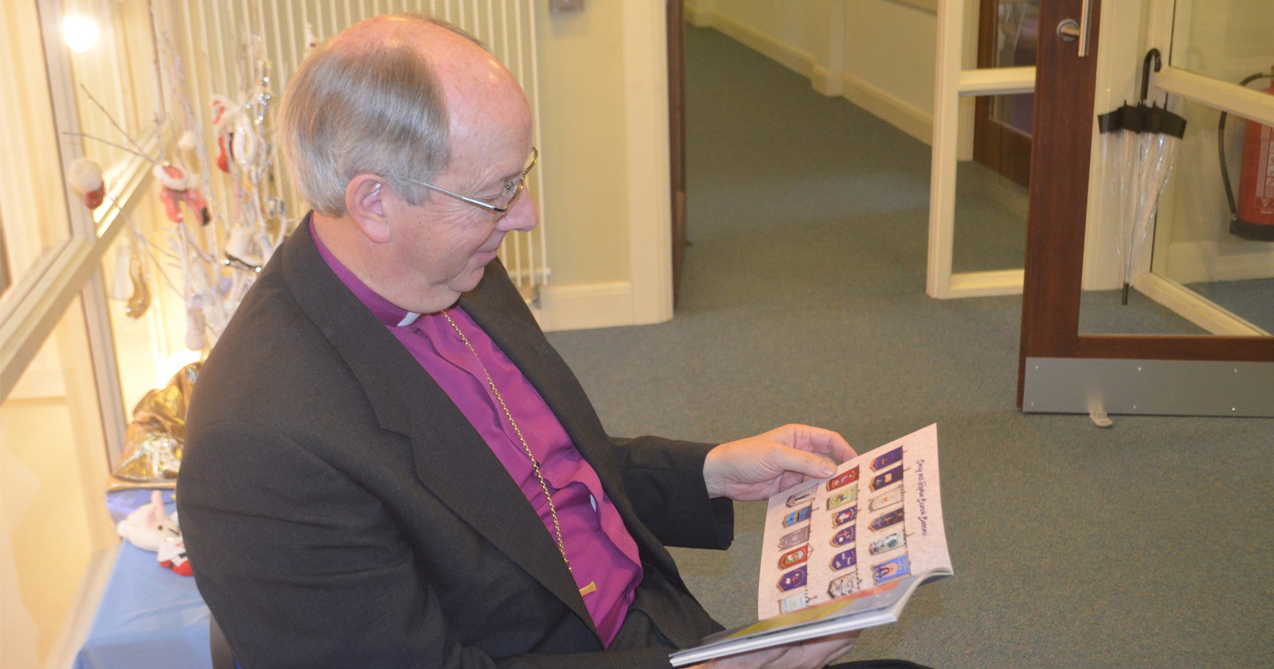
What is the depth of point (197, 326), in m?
2.172
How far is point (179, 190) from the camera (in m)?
2.145
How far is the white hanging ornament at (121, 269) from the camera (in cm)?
228.7
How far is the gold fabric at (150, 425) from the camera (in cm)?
212.7
